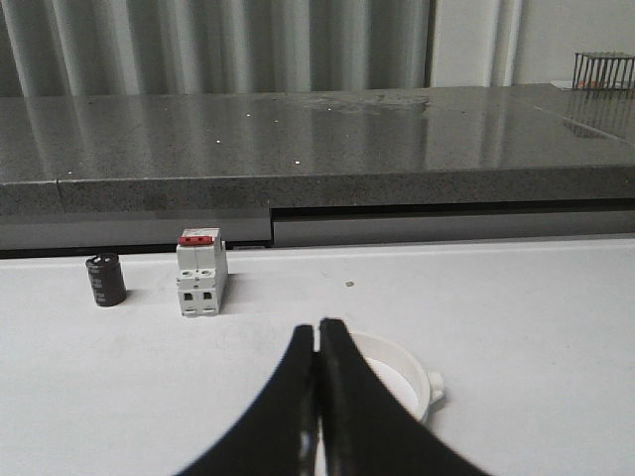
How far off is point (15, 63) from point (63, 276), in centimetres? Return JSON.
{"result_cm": 69.3}
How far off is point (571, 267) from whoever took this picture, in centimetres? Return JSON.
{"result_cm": 54.0}
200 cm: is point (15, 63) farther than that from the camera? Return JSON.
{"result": false}
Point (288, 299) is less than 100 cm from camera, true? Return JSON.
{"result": true}
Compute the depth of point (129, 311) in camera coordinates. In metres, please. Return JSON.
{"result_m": 0.478}
